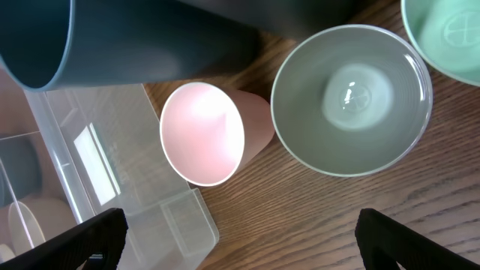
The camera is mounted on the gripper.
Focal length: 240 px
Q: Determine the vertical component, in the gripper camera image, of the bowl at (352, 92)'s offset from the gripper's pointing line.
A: 0.021 m up
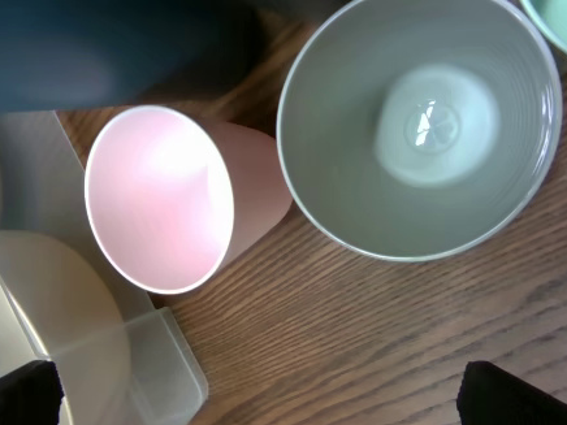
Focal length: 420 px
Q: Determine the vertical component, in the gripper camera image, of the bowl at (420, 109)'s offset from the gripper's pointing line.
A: 0.043 m up
